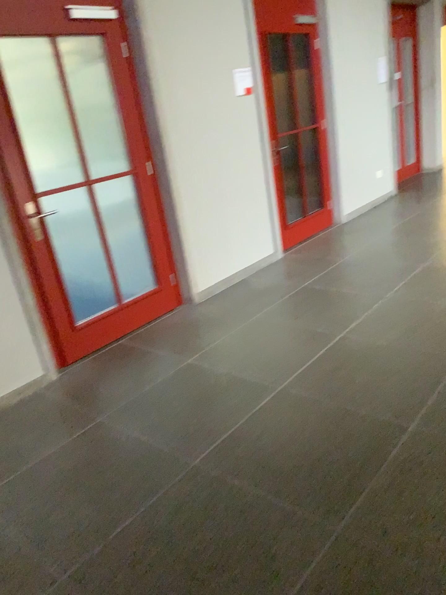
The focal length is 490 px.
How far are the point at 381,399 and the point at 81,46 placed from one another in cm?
273

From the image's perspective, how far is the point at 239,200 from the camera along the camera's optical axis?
4398 millimetres

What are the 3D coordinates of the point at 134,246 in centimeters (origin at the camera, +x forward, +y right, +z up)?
(368, -65, 33)

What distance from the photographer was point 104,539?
1828 millimetres

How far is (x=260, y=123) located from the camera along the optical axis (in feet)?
14.7

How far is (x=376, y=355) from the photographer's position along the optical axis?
279cm

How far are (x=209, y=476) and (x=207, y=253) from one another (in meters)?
2.33

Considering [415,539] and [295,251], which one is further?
[295,251]

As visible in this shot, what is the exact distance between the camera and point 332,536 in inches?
66.5

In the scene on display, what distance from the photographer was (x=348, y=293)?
12.2ft

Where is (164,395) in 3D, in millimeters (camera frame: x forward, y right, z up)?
(2748, -318, -580)

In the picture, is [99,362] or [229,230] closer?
[99,362]

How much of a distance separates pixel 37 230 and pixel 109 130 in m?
1.02

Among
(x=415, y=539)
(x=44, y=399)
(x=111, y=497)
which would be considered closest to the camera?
(x=415, y=539)

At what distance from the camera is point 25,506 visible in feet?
6.78

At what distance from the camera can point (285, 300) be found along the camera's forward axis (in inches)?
149

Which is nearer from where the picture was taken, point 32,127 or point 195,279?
point 32,127

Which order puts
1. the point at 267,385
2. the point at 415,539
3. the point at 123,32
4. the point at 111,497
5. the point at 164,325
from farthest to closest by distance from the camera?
1. the point at 164,325
2. the point at 123,32
3. the point at 267,385
4. the point at 111,497
5. the point at 415,539

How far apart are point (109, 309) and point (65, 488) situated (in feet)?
5.04

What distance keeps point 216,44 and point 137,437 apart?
3.10 metres

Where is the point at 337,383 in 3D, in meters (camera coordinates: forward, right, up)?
(2.59, 0.61, -0.49)

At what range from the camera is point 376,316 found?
3.27 m

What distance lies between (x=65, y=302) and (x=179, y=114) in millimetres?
1657
